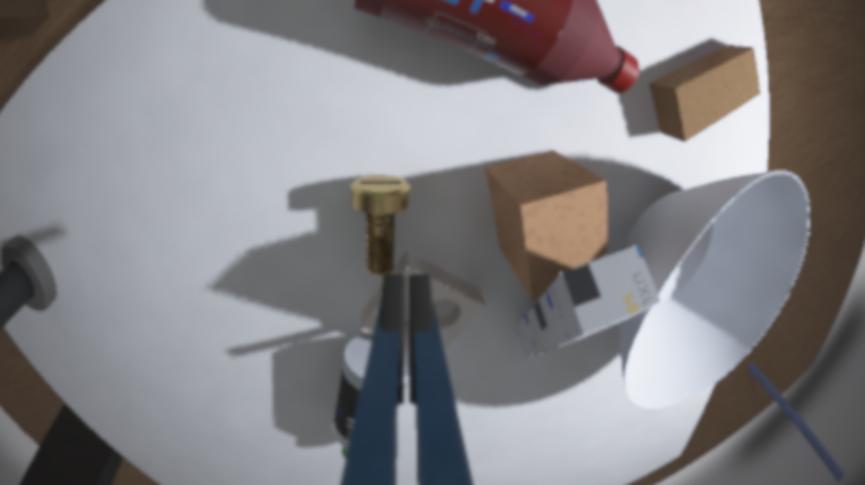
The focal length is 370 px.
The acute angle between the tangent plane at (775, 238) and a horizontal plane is 64 deg.
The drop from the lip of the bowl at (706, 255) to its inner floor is 0.097 metres.
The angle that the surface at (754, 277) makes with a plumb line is 28 deg.
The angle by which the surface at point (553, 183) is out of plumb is 0 deg.
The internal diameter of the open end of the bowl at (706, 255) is 0.231 metres.
